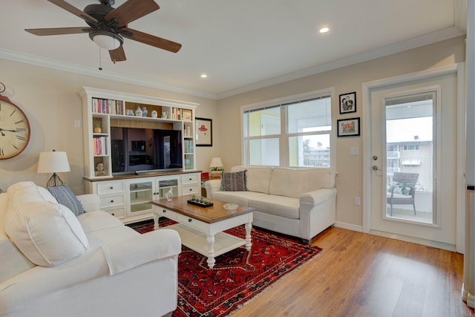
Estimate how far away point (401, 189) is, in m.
3.004
